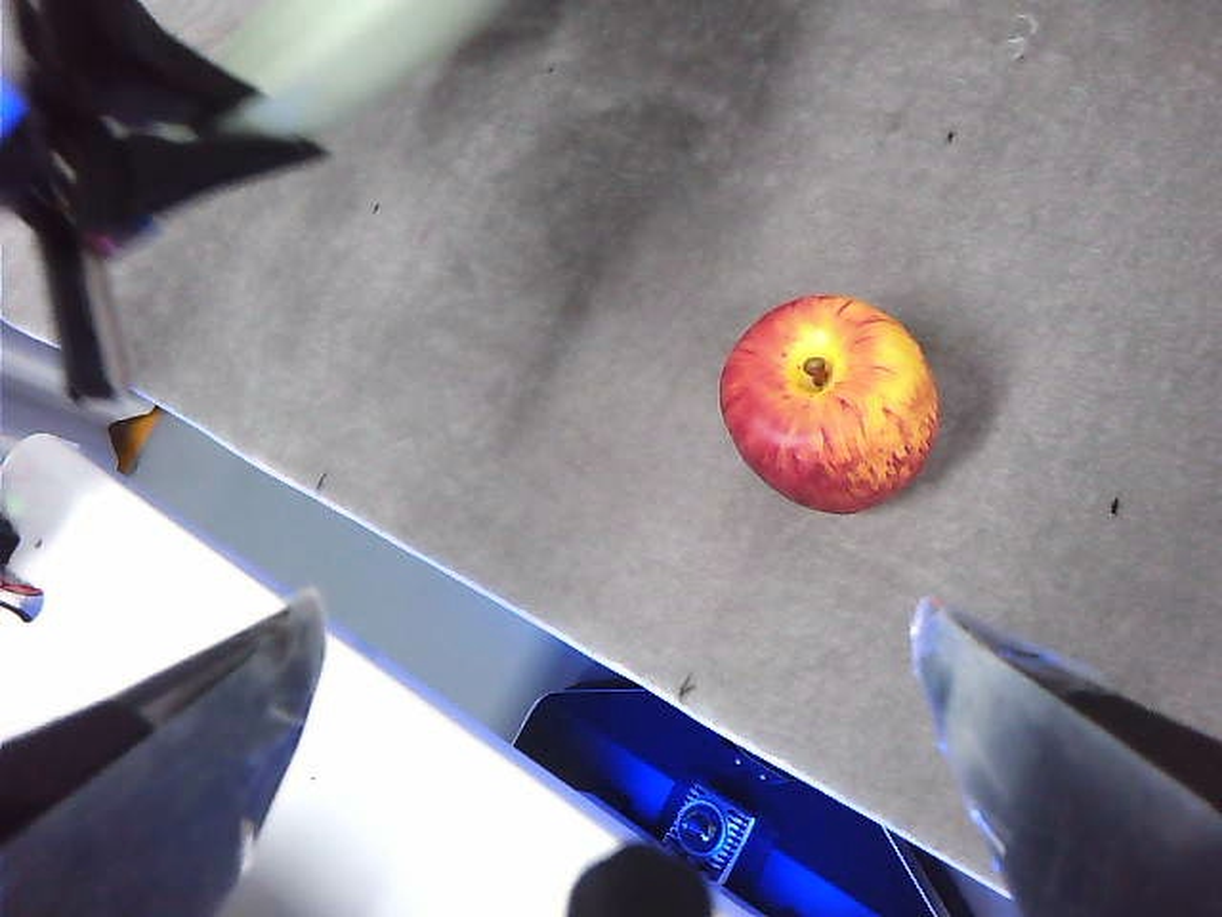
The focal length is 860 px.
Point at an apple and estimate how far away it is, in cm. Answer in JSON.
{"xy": [831, 402], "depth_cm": 27.2}
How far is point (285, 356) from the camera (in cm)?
47.3
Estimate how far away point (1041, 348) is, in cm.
31.5
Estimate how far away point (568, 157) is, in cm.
43.7
